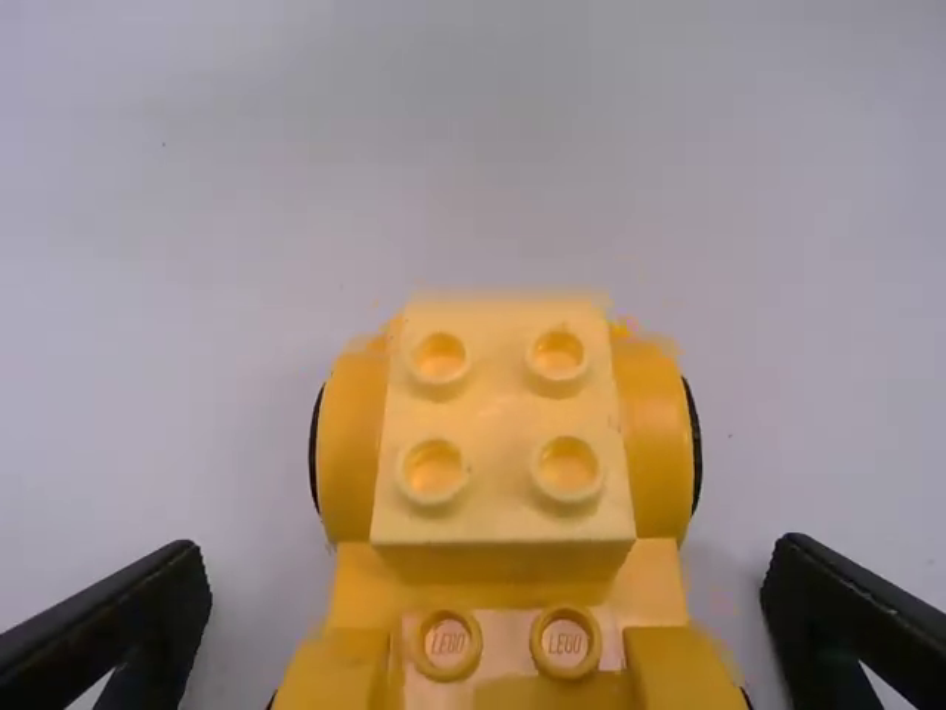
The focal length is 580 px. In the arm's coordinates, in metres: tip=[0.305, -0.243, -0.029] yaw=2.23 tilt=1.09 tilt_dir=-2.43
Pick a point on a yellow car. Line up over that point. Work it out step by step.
Yellow car: pixel (504, 576)
Where the gripper would land: (488, 570)
Offset right in the picture: about 0.004 m
Offset up in the picture: about -0.006 m
Picture right, in the arm's axes = (cos(yaw), sin(yaw)) = (cos(2.23), sin(2.23)) = (-0.612, 0.790)
Picture up, in the arm's axes = (-sin(yaw), cos(yaw)) = (-0.790, -0.612)
Move = offset right * picture right + offset up * picture up = 0.004 * (-0.612, 0.790) + (-0.006) * (-0.790, -0.612) = (0.002, 0.007) m
New position = tip + move = (0.305, -0.243) + (0.002, 0.007) = (0.307, -0.236) m
Distance to move = sqrt(0.002^2 + 0.007^2) = 0.007 m
Lined up before moving (within 0.02 m)? 0.007 < 0.02, so yes
